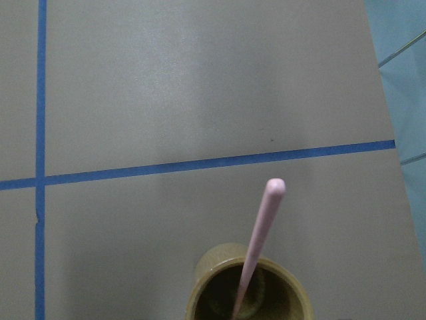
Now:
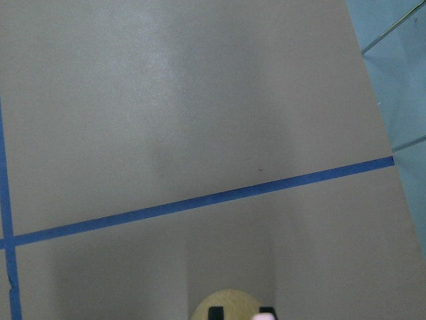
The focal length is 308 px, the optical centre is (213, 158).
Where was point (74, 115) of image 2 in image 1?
[108, 75]
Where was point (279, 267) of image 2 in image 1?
[281, 228]
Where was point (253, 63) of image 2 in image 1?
[274, 44]
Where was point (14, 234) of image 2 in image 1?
[46, 175]
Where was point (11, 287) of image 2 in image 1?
[38, 221]
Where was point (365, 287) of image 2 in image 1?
[358, 254]
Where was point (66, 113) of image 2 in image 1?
[102, 73]
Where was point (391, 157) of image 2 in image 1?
[393, 141]
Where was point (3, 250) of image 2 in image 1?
[34, 187]
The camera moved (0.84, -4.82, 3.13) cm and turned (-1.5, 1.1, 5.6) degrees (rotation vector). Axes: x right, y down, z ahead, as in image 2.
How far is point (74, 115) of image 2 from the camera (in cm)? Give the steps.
Match in image 1: (108, 75)
Lens distortion: small
Without the rotation = (108, 75) rotated by (1.5, -1.1, -5.6) degrees = (92, 77)
Parallax in y = 77 − 115 = -38 px
Pixels from centre = 77 − 158 = -81 px
Depth = (focal length × move down − pixels from centre × move ahead) ÷ parallax = (308 × (-4.82) − (-81) × 3.13) ÷ (-38) = (-1484.56 − (-253.53)) ÷ (-38) = -1231.03 ÷ (-38) = 32.4 cm
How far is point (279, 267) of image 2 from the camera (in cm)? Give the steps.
Match in image 1: (281, 228)
Lens distortion: small
Without the rotation = (281, 228) rotated by (1.5, -1.1, -5.6) degrees = (281, 213)
Parallax in y = 213 − 267 = -54 px
Pixels from centre = 213 − 158 = 55 px
Depth = (focal length × move down − pixels from centre × move ahead) ÷ parallax = (308 × (-4.82) − 55 × 3.13) ÷ (-54) = (-1484.56 − 172.15) ÷ (-54) = -1656.71 ÷ (-54) = 30.7 cm
